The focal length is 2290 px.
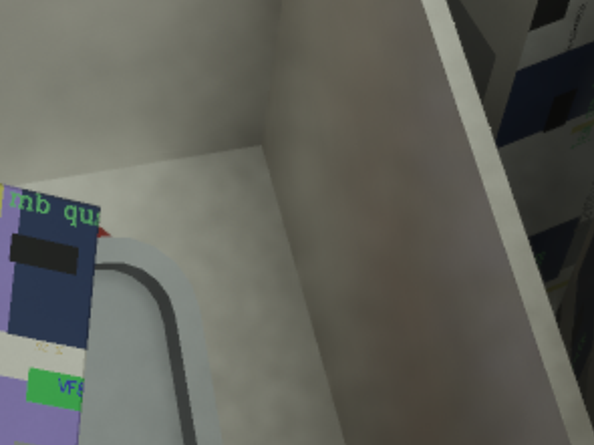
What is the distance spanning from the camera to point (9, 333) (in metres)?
0.416

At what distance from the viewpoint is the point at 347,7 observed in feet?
1.597

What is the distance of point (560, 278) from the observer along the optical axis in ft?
1.844

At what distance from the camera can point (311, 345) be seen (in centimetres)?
57.9

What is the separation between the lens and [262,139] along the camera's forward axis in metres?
0.604
